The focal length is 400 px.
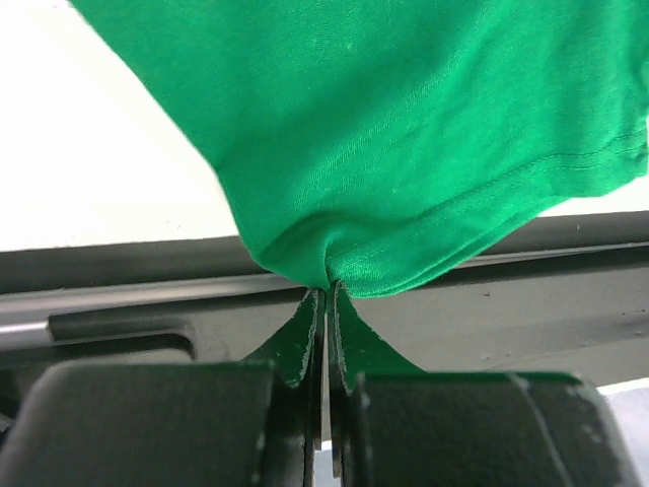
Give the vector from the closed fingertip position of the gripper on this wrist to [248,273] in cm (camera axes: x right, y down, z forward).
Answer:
(-3.2, -0.7, 1.6)

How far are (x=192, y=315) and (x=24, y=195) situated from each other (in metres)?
0.073

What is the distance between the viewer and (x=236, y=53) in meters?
0.114

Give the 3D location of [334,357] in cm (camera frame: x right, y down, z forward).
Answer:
(0.1, 2.3, 8.2)

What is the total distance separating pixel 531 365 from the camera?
25.1cm

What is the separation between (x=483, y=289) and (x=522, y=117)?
8.8cm

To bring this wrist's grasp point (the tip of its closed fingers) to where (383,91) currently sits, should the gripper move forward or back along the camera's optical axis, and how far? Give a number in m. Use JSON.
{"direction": "back", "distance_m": 0.021}

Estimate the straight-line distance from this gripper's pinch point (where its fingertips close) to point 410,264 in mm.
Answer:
40

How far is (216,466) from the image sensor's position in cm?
2.9

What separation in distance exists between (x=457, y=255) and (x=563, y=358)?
5.83 inches

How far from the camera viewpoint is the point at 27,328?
0.152 m

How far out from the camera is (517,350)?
0.239 metres

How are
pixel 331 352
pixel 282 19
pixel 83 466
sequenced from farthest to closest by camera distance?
pixel 282 19 → pixel 331 352 → pixel 83 466

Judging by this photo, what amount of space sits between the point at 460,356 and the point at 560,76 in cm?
15.2

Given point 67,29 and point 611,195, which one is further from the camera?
point 611,195

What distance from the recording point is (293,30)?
11.4cm

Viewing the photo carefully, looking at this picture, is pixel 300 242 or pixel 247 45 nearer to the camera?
pixel 247 45

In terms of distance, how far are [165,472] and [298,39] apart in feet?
0.381

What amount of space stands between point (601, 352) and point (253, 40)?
288 mm

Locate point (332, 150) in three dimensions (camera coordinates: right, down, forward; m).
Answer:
(0.001, -0.032, 0.134)

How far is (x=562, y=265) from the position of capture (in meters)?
0.212

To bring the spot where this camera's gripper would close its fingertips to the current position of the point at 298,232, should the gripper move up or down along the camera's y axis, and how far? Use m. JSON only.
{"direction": "up", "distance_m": 0.023}

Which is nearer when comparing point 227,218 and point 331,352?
point 331,352

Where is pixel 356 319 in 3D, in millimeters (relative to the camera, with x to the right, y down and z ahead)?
(7, 20, 109)

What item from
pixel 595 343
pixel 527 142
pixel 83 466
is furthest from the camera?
pixel 595 343

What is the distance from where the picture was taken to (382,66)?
0.125 m

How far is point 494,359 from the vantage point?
0.238 meters
